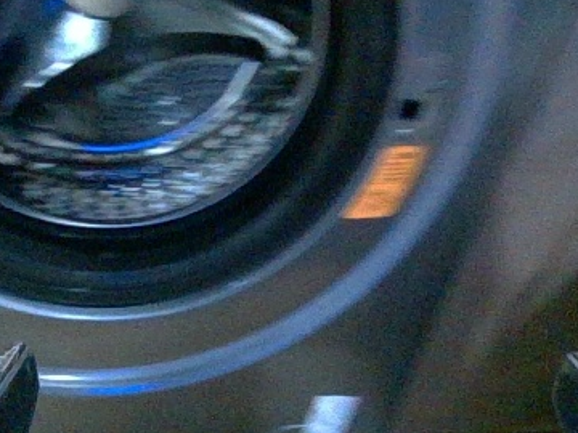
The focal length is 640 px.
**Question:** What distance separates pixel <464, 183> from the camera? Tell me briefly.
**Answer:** Roughly 514 mm from the viewpoint.

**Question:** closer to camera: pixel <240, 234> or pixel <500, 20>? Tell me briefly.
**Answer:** Pixel <500, 20>, I think.

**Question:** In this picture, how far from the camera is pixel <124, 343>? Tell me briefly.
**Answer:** Depth: 516 mm.

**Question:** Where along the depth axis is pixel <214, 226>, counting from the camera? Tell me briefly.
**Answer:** Roughly 544 mm from the viewpoint.

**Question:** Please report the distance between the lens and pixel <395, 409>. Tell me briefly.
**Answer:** It's 645 mm away.

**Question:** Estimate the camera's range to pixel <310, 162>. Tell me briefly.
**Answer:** Close to 505 mm.

